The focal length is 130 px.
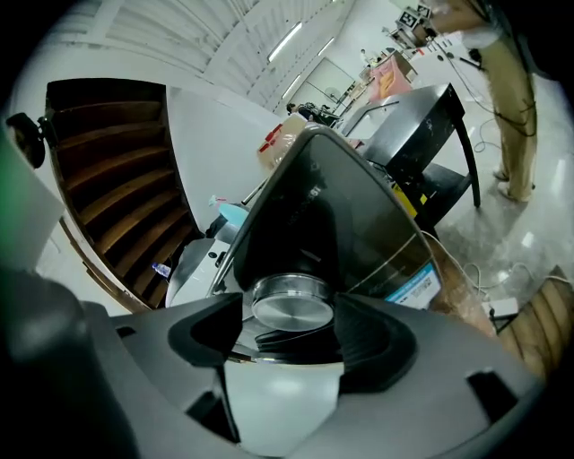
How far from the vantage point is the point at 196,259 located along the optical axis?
0.661m

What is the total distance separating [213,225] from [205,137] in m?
0.992

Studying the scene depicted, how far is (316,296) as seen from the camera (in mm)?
82

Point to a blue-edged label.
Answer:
(410,290)

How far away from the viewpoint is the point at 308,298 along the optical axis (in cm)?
8.1

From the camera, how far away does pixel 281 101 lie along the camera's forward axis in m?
4.590

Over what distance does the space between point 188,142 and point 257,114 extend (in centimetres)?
89.3

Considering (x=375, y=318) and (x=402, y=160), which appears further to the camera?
(x=402, y=160)

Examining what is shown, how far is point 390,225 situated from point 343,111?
280.82 inches

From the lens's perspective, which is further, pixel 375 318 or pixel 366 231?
pixel 366 231

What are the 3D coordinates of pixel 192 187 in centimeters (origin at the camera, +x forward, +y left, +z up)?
(149.6, 120.0, 49.0)

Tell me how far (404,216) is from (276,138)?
0.842 m

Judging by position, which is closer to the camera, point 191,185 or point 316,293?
point 316,293

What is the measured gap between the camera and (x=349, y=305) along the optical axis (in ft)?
0.224

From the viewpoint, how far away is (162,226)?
4.045ft

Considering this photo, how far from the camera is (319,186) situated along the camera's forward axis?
6.5 cm

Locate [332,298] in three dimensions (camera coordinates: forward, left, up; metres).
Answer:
(0.088, -0.033, -0.053)

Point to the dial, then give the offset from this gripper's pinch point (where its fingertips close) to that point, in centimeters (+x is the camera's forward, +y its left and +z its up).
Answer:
(290,305), offset (-2.0, -1.0, -0.2)

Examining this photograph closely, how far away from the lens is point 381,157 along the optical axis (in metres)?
0.419
